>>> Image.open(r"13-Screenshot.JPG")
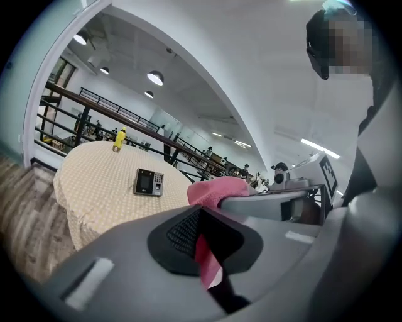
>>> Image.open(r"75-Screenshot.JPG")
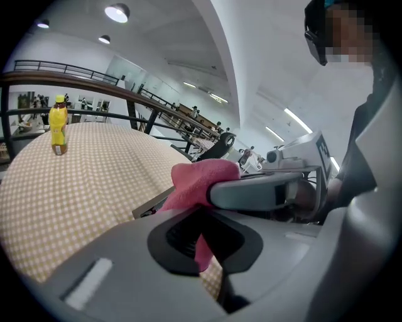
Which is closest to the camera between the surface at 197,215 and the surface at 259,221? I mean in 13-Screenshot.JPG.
The surface at 259,221

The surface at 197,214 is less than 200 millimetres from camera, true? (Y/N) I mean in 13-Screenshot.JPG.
Y

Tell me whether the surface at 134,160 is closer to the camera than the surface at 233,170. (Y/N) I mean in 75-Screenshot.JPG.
N

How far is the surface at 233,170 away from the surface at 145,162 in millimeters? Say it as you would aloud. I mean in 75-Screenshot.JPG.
Four hundred forty-one millimetres

